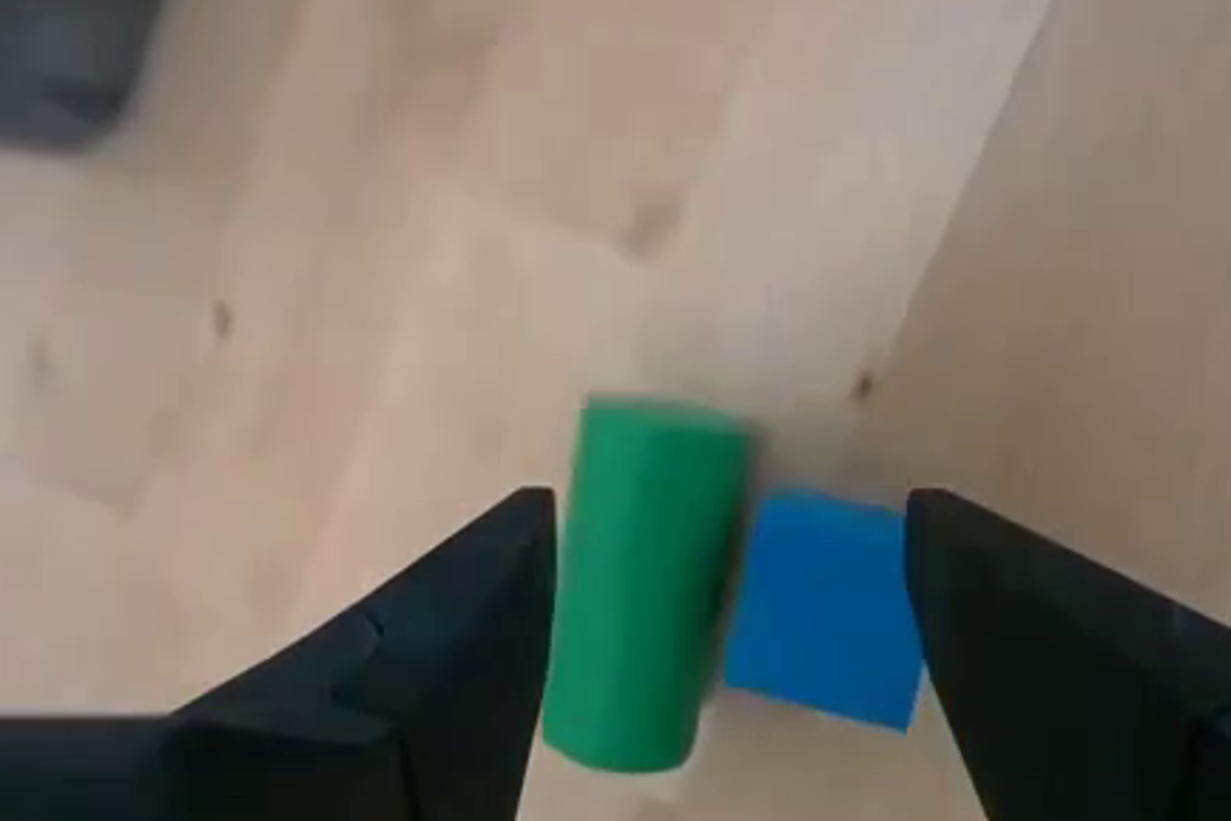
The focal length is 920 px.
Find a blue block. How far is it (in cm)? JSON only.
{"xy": [825, 654], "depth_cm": 14.0}
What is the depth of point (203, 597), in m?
0.207
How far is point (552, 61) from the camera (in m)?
0.180
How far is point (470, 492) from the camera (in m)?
0.189
